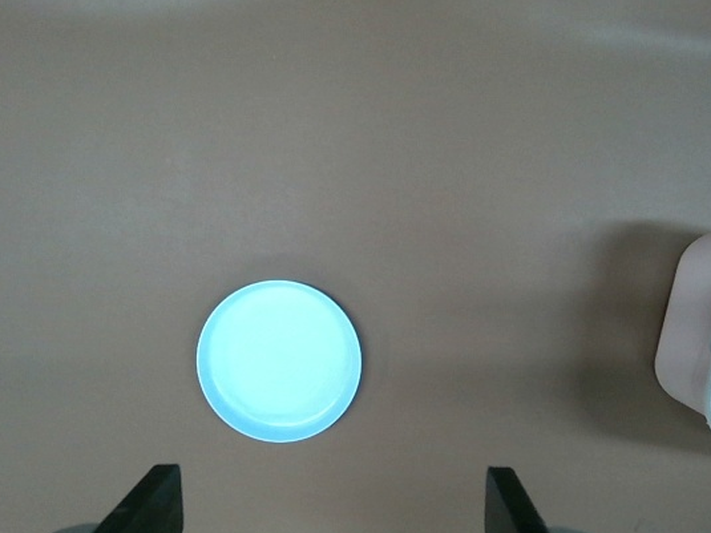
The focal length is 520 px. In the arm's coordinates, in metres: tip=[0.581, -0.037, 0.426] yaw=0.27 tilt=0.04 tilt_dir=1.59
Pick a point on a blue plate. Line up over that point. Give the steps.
Blue plate: at (277, 351)
Going straight down, the gripper lands at: (354, 336)
Offset right in the picture: about -0.090 m
Offset up in the picture: about -0.017 m
Picture right, in the arm's axes = (cos(yaw), sin(yaw)) = (cos(0.27), sin(0.27)) = (0.964, 0.267)
Picture up, in the arm's axes = (-sin(yaw), cos(yaw)) = (-0.267, 0.964)
Move = offset right * picture right + offset up * picture up = -0.090 * (0.964, 0.267) + (-0.017) * (-0.267, 0.964) = (-0.082, -0.040) m
Goal = tip + move = (0.581, -0.037) + (-0.082, -0.040) = (0.499, -0.077) m
Length of the move = sqrt((-0.082)^2 + (-0.040)^2) = 0.091 m
Lined up already (within 0.02 m)? 0.091 >= 0.02, so no
